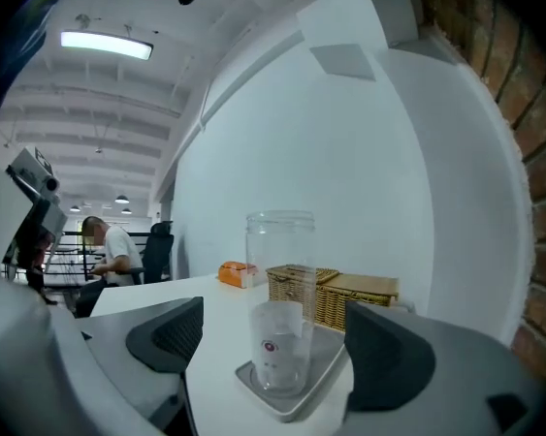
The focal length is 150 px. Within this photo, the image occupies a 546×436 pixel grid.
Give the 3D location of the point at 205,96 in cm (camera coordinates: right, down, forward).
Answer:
(-74.6, -136.7, 129.0)

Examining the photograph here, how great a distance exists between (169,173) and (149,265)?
200.1 centimetres

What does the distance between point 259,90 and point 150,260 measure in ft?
5.39

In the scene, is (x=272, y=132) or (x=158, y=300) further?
(x=272, y=132)

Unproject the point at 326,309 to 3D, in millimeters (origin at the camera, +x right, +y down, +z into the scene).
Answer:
(105, 178, 247)

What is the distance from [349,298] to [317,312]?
75 mm

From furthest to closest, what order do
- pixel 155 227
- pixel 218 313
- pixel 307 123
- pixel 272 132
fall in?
1. pixel 155 227
2. pixel 272 132
3. pixel 307 123
4. pixel 218 313

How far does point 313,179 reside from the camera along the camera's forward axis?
0.48 metres

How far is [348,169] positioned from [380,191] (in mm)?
115

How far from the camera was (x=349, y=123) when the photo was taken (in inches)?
15.60

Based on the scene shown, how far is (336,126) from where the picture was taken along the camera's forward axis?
1.411 ft

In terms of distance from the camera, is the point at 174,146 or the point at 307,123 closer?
the point at 307,123

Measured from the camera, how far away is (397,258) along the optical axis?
288 mm

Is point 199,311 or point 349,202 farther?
point 349,202

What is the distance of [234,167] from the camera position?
2.703 feet

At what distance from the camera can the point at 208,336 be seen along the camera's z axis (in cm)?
21.9

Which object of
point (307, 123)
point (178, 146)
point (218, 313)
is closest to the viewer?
point (218, 313)

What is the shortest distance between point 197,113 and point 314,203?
5.919ft

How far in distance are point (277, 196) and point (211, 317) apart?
466 mm

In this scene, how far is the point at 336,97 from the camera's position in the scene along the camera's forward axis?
0.43 meters

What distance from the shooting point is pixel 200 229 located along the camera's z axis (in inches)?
43.38

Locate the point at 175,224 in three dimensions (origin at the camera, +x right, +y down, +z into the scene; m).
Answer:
(-1.289, 0.072, 1.714)

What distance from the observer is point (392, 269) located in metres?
0.29
